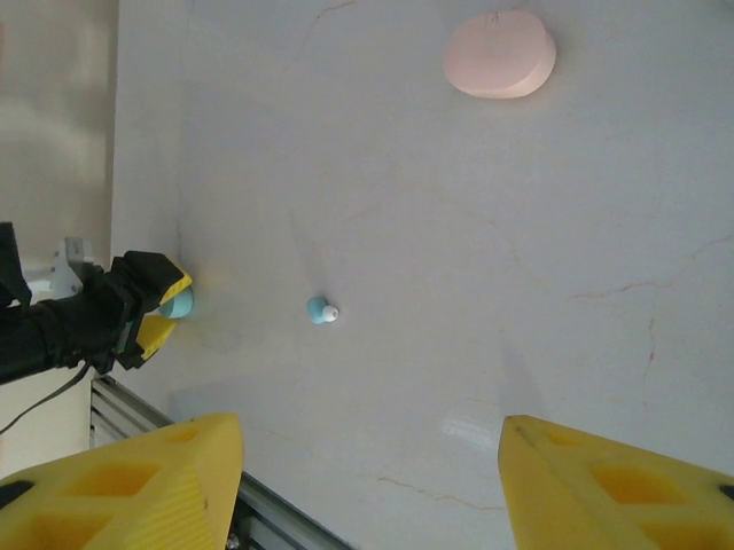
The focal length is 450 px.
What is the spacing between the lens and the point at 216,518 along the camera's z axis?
0.261ft

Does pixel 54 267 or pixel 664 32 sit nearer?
pixel 664 32

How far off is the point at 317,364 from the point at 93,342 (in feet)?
0.647

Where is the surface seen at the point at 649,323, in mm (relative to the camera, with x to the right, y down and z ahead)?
(137, 24, 213)

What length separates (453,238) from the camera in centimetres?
28.1

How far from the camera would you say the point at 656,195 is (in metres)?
0.210

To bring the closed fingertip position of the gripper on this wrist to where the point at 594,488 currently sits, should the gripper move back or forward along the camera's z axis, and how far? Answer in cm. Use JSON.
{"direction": "back", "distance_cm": 3.1}

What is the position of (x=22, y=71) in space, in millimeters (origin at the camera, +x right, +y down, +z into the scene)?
(-446, -264, 582)

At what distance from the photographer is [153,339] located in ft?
1.510

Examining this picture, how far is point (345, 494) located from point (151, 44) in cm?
55.1

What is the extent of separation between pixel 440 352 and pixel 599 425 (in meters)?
0.097

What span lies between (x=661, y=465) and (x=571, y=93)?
0.216m

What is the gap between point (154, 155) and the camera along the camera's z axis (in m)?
0.544

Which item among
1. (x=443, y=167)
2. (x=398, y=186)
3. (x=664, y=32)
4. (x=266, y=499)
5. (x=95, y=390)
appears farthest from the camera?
(x=95, y=390)

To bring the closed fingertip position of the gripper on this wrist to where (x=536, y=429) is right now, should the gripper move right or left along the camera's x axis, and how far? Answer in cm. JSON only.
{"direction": "right", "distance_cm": 3.0}

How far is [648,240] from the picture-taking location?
0.213 m

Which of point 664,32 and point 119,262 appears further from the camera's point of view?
point 119,262

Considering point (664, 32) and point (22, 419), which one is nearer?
point (664, 32)

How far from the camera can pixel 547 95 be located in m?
0.242

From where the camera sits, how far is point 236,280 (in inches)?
17.08

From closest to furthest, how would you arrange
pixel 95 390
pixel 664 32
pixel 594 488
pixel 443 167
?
pixel 594 488 → pixel 664 32 → pixel 443 167 → pixel 95 390

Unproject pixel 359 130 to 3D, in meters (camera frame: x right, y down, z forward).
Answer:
(-0.003, -0.105, 0.330)

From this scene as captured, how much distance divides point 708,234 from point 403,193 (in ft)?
0.558

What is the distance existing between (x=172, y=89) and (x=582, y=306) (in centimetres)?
49.0

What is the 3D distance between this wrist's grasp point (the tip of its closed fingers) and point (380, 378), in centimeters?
23.1

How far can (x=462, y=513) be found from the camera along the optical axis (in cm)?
28.0

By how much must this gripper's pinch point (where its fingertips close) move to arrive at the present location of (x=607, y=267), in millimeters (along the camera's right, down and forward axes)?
(121, -37, 131)
